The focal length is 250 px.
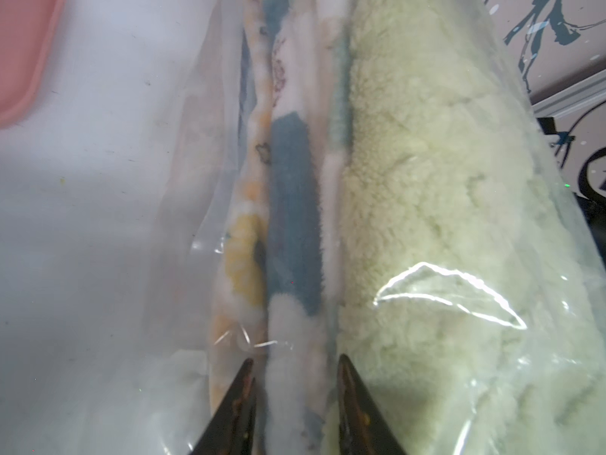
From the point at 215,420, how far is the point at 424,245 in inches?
3.13

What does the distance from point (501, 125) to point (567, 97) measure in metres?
0.745

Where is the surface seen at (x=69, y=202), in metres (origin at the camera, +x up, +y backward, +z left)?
(0.012, -0.122, 0.116)

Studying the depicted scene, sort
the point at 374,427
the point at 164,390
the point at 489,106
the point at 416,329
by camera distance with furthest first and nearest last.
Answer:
the point at 164,390, the point at 489,106, the point at 416,329, the point at 374,427

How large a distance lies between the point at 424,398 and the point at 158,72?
22.1 centimetres

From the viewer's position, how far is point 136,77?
158 millimetres

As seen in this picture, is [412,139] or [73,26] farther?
[73,26]

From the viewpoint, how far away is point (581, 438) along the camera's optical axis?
104mm

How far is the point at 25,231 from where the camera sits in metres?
0.110

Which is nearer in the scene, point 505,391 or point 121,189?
point 505,391

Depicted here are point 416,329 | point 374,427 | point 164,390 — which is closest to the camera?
point 374,427

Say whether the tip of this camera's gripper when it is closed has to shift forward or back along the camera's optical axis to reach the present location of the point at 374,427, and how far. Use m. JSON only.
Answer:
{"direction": "back", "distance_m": 0.031}

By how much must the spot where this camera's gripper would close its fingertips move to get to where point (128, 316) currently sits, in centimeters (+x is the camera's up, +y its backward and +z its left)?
(0.6, -3.2, 8.6)

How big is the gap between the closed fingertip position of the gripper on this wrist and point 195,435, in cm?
8.4

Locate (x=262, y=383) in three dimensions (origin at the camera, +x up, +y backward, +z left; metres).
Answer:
(-0.057, -0.101, 0.016)

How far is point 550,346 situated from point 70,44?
10.62 inches

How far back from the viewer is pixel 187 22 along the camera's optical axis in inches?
7.70

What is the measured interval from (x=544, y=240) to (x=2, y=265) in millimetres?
231

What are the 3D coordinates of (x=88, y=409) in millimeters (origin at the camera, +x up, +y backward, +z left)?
(-76, -111, 96)

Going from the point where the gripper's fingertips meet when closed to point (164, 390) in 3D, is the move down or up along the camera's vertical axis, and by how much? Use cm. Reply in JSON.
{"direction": "down", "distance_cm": 3.0}

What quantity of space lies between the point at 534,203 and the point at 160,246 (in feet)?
0.611

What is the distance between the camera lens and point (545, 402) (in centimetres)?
10.1

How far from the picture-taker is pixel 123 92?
15.1cm

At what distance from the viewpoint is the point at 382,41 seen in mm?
103

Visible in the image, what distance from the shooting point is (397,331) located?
0.087 meters

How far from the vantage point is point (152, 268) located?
140 millimetres

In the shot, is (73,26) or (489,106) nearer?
(489,106)
